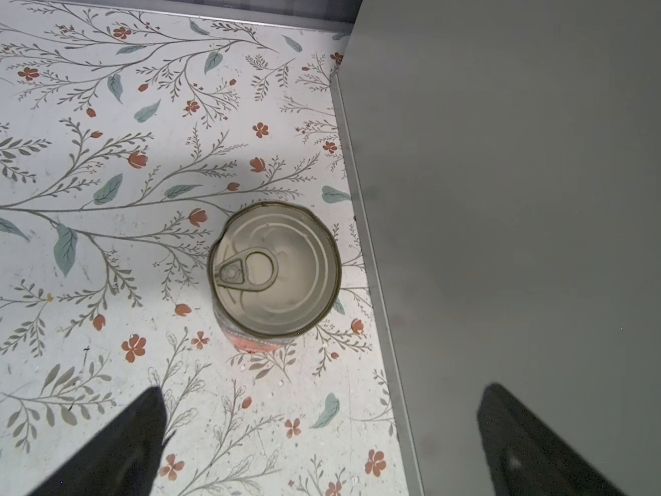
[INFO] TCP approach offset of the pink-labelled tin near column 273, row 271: 91mm
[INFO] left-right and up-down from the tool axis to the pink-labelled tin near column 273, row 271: 25mm left / 22mm down
